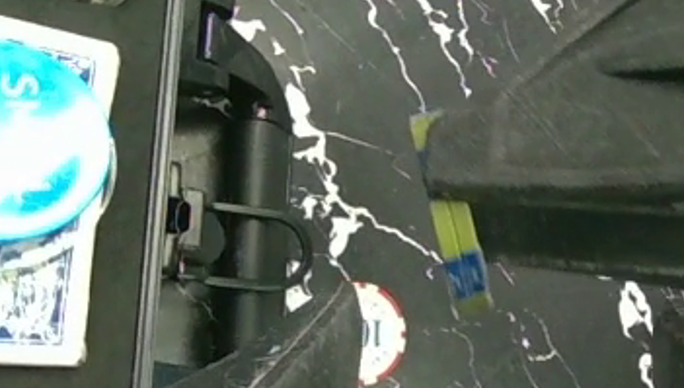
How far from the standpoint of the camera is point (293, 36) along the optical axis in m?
0.349

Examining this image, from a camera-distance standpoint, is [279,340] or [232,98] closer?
[279,340]

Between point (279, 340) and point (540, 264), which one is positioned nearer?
point (279, 340)

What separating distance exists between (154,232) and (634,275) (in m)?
0.139

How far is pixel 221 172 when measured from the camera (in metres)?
0.317

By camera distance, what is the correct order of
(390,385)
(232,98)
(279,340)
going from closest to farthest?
(279,340) → (232,98) → (390,385)

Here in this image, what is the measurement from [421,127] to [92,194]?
0.371ft

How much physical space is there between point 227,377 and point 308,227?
0.752 feet

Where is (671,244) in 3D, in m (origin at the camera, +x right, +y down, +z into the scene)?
(0.071, 0.011, 0.174)

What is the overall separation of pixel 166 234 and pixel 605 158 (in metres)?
0.155

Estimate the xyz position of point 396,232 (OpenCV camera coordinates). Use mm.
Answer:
(24, 16, 352)

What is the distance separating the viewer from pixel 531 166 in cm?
13.6

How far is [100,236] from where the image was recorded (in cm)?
24.8

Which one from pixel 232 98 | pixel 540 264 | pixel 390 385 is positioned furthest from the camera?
pixel 390 385

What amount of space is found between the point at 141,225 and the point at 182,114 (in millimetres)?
77

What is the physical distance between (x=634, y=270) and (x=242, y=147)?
165 mm

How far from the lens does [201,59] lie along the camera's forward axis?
0.277m

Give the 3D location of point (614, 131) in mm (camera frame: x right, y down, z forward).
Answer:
(45, -10, 135)

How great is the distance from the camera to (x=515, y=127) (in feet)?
0.455

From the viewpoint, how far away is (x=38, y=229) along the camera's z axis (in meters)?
0.219

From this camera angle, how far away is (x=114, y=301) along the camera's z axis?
0.246 m

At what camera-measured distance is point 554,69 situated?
0.140m
